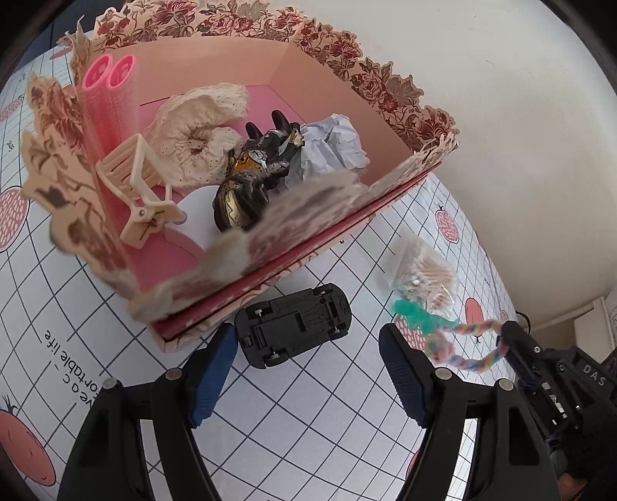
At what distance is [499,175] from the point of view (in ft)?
1.11

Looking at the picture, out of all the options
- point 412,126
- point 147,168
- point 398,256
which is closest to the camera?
point 147,168

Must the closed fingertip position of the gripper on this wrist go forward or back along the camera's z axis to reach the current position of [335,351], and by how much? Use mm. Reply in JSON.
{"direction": "forward", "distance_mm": 32}

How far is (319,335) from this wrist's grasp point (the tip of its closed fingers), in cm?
0.9

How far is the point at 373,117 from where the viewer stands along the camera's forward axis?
0.632ft

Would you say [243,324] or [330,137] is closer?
[243,324]

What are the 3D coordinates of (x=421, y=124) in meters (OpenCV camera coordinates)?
(0.101, -0.125, 0.165)

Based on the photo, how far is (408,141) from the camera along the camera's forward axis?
0.598 ft

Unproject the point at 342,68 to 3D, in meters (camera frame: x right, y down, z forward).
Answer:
(0.036, -0.203, 0.179)

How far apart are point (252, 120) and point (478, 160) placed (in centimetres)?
43.5

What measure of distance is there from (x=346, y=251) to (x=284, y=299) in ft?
0.29

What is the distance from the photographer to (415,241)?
246mm

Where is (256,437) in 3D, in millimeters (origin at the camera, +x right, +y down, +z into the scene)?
(-32, 106, 115)

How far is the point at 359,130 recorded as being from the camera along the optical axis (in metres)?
0.21

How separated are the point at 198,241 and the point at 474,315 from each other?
35.9 centimetres

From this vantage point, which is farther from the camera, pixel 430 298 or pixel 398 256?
pixel 398 256

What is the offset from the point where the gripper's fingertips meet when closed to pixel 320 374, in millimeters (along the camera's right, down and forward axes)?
(9, 41, 20)

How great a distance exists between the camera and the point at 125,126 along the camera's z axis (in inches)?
3.04

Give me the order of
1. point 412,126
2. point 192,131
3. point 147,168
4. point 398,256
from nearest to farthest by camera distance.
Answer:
1. point 147,168
2. point 192,131
3. point 412,126
4. point 398,256

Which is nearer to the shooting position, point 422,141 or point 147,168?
point 147,168

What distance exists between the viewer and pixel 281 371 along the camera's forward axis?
0.14 m

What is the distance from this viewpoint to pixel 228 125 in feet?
0.52

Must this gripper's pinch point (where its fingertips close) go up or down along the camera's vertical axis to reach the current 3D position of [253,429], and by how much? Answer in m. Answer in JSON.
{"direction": "down", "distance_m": 0.066}

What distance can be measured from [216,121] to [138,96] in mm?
109

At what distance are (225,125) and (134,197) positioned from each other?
3.96 inches

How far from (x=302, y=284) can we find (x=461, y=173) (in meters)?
0.45

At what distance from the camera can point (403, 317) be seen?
206 millimetres
